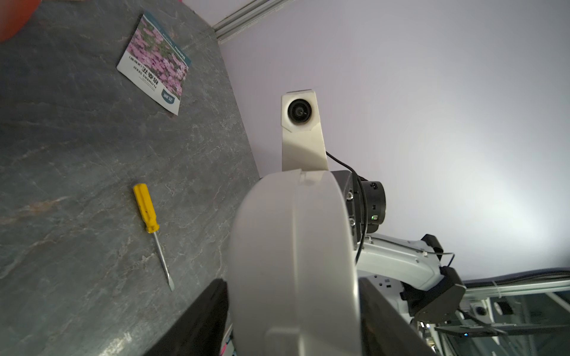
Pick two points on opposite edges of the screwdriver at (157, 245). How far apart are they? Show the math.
Actual span ≈ 16.0 cm
Endpoints: (138, 184), (172, 290)
Span in the image = √((172 − 138)² + (290 − 184)²) = 111 px
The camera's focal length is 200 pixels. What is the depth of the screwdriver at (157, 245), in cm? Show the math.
Distance from the camera = focal length × actual span ÷ span in the image = 200 × 16.0 ÷ 111 = 28.8 cm
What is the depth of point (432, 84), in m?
0.588
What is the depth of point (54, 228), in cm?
20.8
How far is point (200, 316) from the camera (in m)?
0.073
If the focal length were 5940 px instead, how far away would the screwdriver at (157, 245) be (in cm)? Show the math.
Distance from the camera = focal length × actual span ÷ span in the image = 5940 × 16.0 ÷ 111 = 856.2 cm
